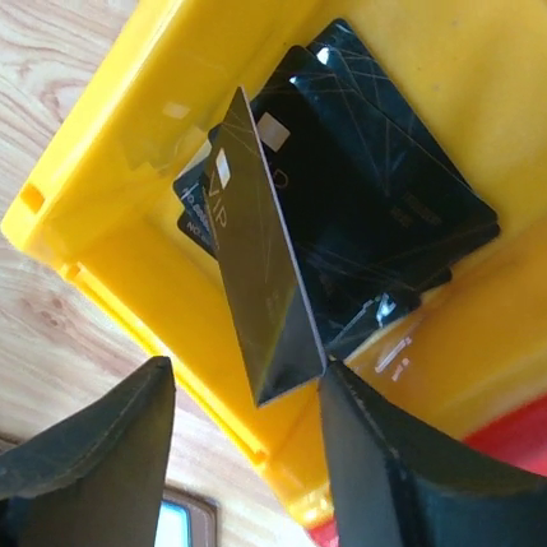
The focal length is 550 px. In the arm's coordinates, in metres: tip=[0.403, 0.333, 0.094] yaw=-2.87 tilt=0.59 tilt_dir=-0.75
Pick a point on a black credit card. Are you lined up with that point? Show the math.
Black credit card: pixel (283, 353)
Spot straight below the gripper: (239, 354)
Error right in the picture ≈ 0.015 m
Error up in the picture ≈ 0.006 m
Picture right, in the arm's axes = (cos(yaw), sin(yaw)) = (cos(-2.87), sin(-2.87)) = (-0.963, -0.268)
Picture up, in the arm's axes = (-sin(yaw), cos(yaw)) = (0.268, -0.963)
Move = error right × picture right + error up × picture up = 0.015 × (-0.963, -0.268) + 0.006 × (0.268, -0.963) = (-0.013, -0.010) m
New position = tip + move = (0.403, 0.333) + (-0.013, -0.010) = (0.390, 0.323) m
Length of the move = √((-0.013)² + (-0.010)²) = 0.016 m
Lined up (within 0.02 m)? 0.016 < 0.02, so yes
